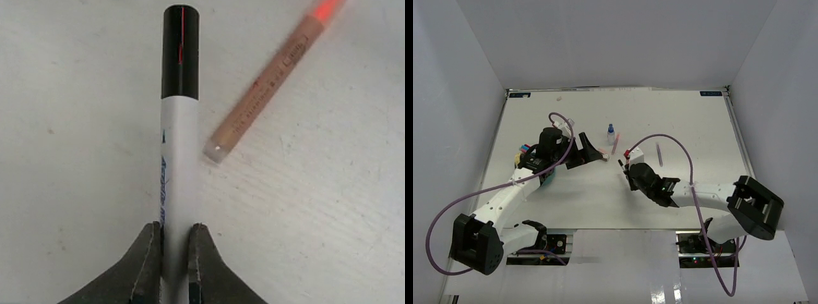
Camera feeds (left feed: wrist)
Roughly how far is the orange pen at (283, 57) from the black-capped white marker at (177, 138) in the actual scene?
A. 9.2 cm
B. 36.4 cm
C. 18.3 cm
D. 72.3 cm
A.
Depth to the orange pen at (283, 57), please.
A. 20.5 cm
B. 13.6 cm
A.
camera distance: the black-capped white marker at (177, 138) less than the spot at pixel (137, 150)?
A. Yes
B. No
A.
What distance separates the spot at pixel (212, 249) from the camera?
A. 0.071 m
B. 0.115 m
B.
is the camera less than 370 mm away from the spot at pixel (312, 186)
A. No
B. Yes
B.
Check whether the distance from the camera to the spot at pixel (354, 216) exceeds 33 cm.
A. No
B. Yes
A.
